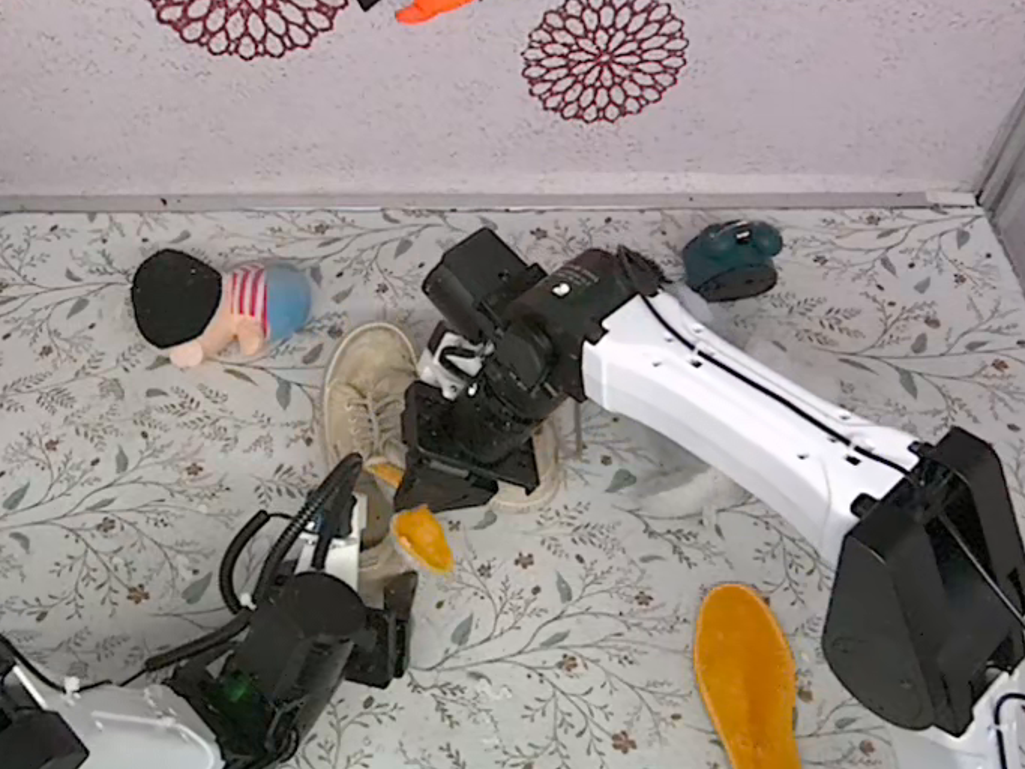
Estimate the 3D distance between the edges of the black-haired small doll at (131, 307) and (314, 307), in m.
0.173
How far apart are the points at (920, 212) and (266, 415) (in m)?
0.754
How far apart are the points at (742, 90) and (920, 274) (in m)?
0.270
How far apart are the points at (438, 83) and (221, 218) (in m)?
0.281
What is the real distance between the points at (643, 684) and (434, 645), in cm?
17.0
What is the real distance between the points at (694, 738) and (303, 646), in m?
0.366
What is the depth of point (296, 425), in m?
1.057
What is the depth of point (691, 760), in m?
0.860
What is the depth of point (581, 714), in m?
0.885
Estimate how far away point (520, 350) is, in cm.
66.3
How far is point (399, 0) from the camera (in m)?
0.904
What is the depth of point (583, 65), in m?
1.157
